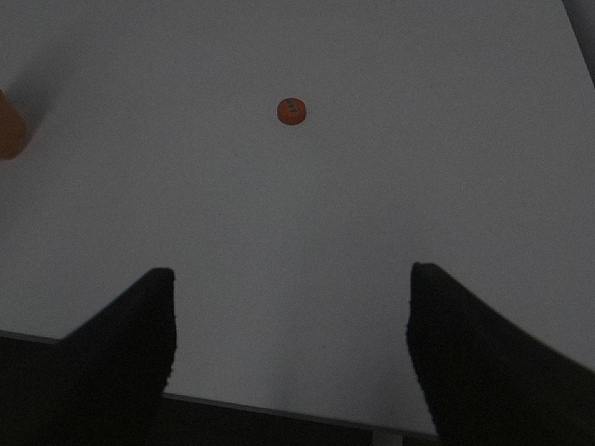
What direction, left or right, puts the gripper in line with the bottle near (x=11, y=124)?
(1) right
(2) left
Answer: (2)
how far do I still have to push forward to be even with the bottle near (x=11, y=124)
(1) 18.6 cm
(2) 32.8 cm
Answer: (2)
